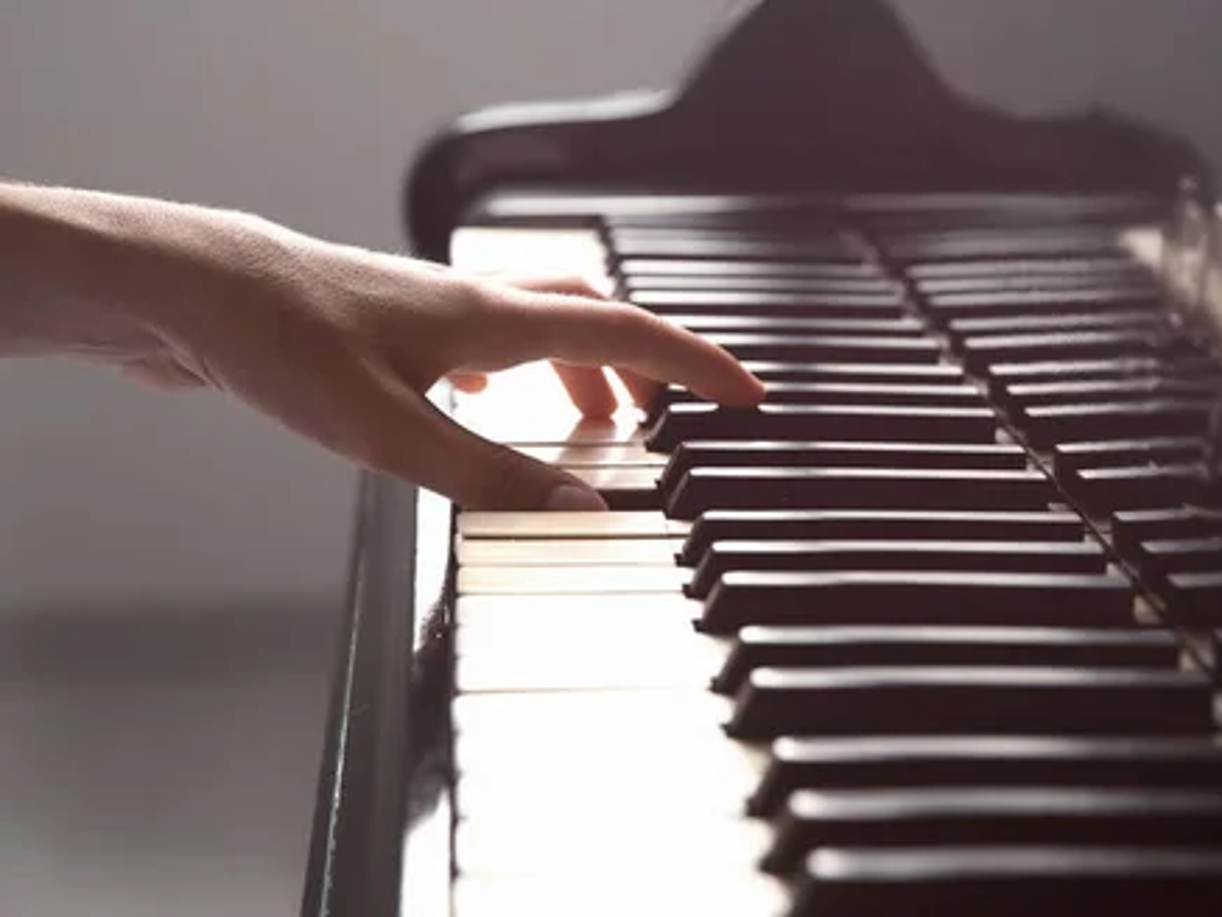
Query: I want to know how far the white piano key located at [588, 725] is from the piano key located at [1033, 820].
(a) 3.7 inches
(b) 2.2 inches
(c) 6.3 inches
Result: (a) 3.7 inches
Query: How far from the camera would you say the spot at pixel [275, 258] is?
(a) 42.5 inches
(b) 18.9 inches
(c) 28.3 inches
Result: (c) 28.3 inches
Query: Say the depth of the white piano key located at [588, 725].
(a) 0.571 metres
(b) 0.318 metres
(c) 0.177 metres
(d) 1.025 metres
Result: (a) 0.571 metres
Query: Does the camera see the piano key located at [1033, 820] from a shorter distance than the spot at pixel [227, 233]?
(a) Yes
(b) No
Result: (a) Yes
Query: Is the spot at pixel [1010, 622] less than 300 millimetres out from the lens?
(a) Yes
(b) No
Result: (b) No
